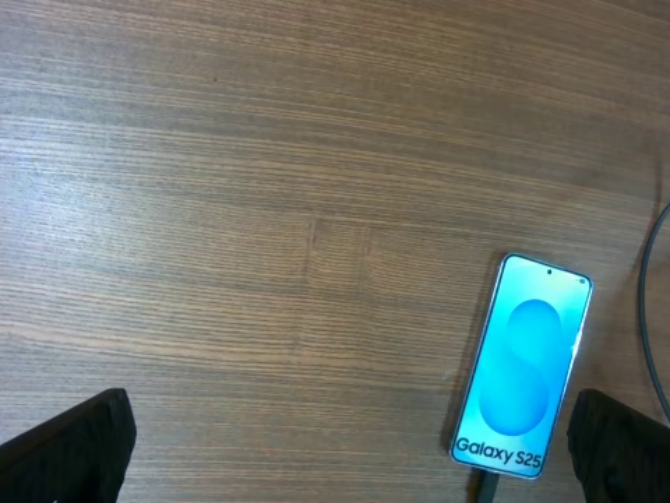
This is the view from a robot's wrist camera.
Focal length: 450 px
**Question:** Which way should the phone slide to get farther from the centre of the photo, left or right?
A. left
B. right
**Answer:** B

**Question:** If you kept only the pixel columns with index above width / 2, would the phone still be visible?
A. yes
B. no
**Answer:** A

